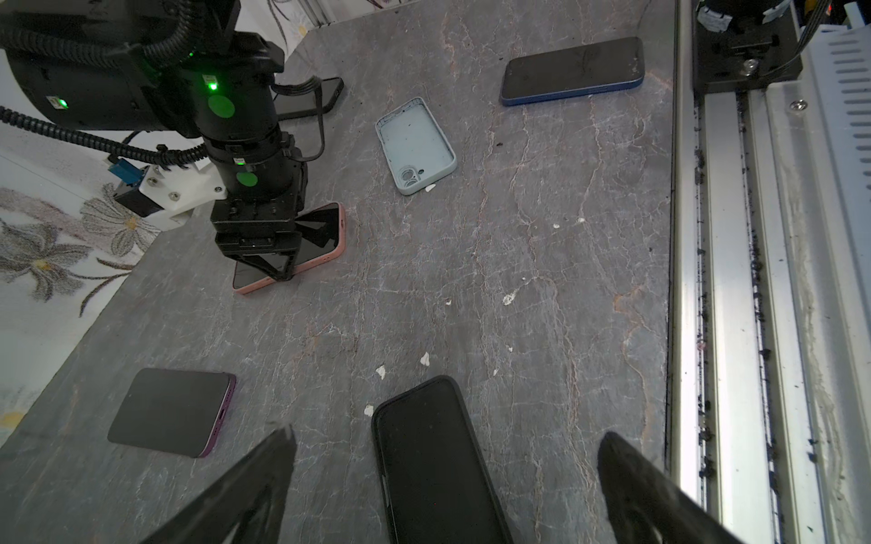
**Is 'go right' good advice for getting the gripper to the purple-edged dark phone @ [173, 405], judging by the camera view? Format: JSON**
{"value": "no"}

**Would the purple-edged dark phone sit on the right once the photo is rotated through 180 degrees? Format: JSON**
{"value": "yes"}

